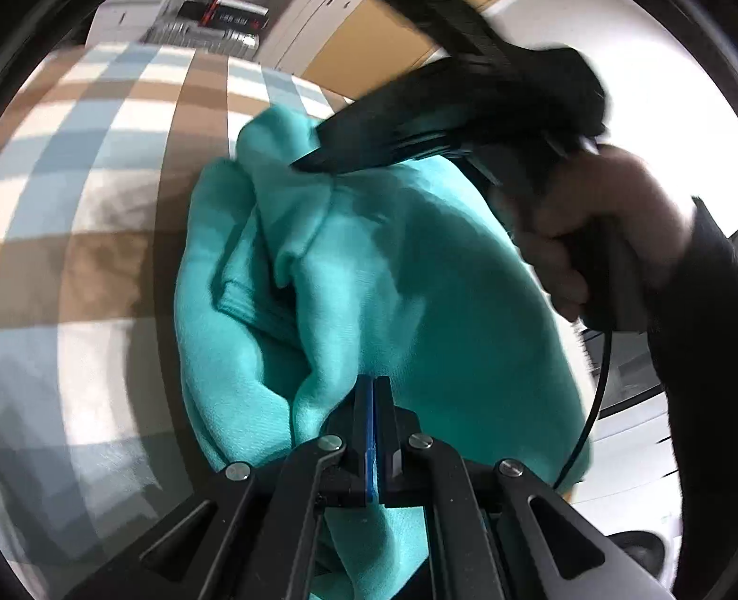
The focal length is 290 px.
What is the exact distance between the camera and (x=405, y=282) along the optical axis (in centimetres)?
12.4

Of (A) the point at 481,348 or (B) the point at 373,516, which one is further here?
(A) the point at 481,348

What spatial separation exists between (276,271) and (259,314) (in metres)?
0.019

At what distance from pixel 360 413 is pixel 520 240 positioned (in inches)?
4.32

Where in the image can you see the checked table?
(98, 178)

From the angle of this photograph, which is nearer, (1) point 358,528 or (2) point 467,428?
(1) point 358,528

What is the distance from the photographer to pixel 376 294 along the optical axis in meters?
0.120

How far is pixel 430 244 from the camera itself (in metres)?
0.127

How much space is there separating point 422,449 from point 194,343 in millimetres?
88

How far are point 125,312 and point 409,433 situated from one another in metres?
0.162

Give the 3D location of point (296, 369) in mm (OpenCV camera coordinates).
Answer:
(-30, 28, 114)

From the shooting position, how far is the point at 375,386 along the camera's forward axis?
11.0 cm

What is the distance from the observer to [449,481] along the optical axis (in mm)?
59

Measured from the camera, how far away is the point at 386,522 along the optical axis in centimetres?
8.0

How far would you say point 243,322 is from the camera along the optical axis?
111mm

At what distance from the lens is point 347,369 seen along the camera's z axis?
0.351 feet

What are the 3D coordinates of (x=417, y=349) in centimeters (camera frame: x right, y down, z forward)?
(2.1, 2.1, 12.0)

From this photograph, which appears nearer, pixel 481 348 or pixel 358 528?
pixel 358 528

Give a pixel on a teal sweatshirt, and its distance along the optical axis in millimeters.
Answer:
(414, 292), 123 millimeters
